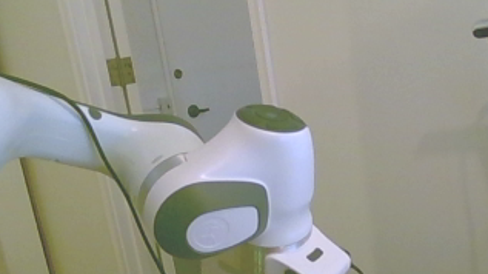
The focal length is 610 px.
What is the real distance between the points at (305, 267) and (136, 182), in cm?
18.8
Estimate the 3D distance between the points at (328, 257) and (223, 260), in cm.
14.3
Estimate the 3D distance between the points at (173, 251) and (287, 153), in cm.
13.9
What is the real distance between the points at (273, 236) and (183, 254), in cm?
9.7
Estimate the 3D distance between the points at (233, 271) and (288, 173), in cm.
18.5
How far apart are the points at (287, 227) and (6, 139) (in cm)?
27.0
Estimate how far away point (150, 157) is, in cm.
58.6
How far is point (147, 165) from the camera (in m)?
0.58
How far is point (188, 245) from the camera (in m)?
0.55
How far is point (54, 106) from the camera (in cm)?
54.7
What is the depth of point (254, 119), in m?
0.57
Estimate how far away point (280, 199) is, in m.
0.59
